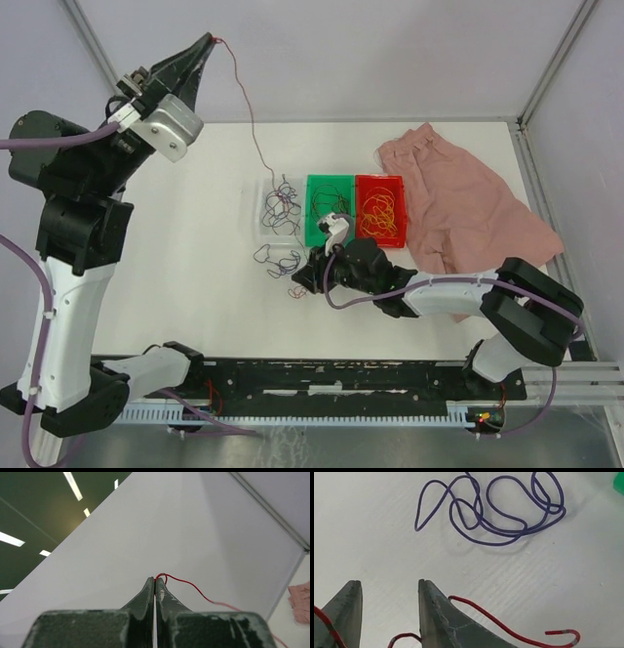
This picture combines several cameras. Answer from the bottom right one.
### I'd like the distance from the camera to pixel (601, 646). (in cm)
about 20.9 centimeters

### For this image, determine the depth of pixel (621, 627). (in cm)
about 20.8 centimeters

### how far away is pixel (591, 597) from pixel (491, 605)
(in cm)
about 5.6 centimeters

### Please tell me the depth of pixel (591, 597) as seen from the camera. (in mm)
about 215 millimeters

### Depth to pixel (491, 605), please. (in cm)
about 23.1 centimeters

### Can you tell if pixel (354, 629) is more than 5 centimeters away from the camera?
yes

